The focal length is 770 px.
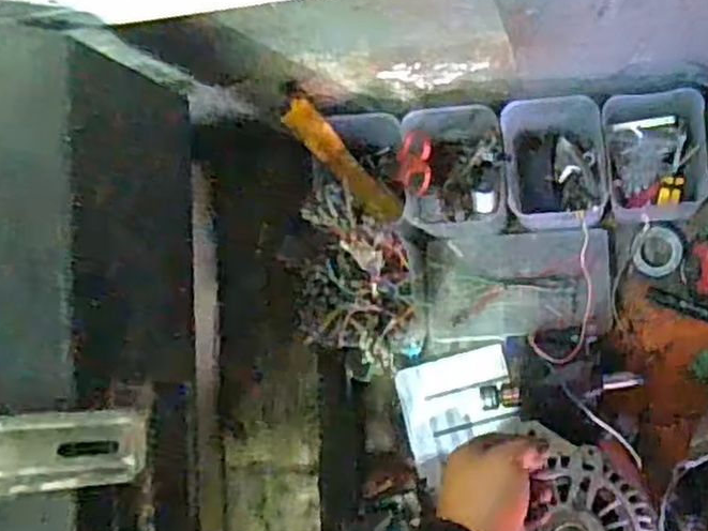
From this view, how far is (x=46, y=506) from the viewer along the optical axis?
1.408ft

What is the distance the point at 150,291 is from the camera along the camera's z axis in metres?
0.50

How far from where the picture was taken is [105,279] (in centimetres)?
47.6

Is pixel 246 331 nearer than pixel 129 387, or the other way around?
pixel 129 387

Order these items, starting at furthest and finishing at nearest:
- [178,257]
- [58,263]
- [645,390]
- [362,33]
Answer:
[645,390] → [362,33] → [178,257] → [58,263]

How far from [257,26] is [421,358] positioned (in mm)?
332

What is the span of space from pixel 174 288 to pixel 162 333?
31 millimetres

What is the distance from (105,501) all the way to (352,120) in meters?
0.42

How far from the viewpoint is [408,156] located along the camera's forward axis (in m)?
0.68

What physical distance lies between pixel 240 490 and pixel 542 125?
0.42 meters

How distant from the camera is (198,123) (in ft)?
2.38

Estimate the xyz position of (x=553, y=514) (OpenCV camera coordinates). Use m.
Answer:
(0.152, 0.192, 0.563)

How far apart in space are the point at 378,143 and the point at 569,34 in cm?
23.7

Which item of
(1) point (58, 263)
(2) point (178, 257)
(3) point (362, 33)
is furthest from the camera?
(3) point (362, 33)

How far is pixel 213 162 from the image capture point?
738 mm

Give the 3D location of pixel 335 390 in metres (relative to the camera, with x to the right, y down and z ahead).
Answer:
(-0.013, 0.115, 0.720)

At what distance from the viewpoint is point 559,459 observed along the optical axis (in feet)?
1.91

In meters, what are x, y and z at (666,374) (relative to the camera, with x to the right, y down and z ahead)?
(0.292, 0.102, 0.672)

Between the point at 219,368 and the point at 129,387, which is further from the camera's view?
the point at 219,368

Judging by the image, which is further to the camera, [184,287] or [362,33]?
[362,33]

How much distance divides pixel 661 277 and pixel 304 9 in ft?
1.26

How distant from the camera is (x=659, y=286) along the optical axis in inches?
26.70

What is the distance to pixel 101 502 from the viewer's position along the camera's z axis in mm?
449
